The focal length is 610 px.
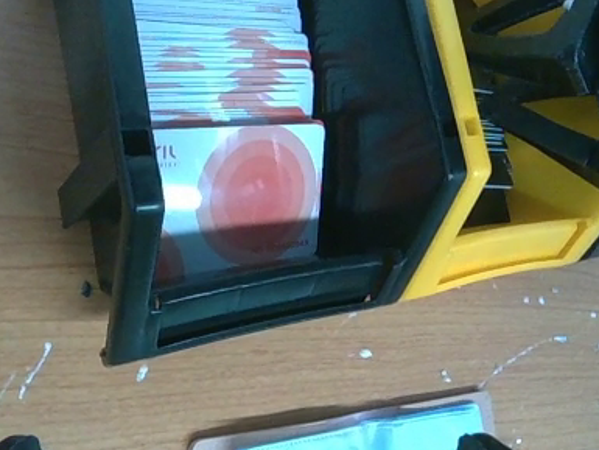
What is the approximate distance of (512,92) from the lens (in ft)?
0.940

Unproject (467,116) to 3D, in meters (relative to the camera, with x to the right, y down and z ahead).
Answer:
(0.057, -0.037, 0.218)

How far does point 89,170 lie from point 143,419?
96 mm

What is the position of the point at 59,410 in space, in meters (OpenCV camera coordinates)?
(-0.082, 0.063, 0.198)

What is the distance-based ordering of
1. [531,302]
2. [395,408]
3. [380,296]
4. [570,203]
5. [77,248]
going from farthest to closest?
[531,302], [570,203], [395,408], [380,296], [77,248]

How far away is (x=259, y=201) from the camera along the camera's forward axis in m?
0.230

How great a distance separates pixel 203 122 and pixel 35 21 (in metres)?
0.075

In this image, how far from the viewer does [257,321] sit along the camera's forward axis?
0.210 metres

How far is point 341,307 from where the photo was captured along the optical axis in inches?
9.05

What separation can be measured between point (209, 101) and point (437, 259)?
105 mm

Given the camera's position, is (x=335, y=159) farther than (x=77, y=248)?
Yes

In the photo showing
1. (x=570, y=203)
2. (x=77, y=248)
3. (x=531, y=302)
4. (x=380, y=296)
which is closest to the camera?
(x=77, y=248)

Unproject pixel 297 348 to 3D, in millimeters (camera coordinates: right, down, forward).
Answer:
(-1, 52, 255)

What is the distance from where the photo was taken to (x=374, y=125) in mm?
235

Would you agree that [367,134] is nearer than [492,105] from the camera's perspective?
Yes

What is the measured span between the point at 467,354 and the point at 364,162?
12.5 centimetres

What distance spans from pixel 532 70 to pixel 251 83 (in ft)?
0.329

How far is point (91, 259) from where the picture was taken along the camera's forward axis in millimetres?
215

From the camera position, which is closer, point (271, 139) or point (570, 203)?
point (271, 139)

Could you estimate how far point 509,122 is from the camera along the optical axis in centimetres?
28.3

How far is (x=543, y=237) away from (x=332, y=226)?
0.339ft

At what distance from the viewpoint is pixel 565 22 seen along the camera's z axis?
0.212 meters

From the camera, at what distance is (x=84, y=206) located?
0.184 metres
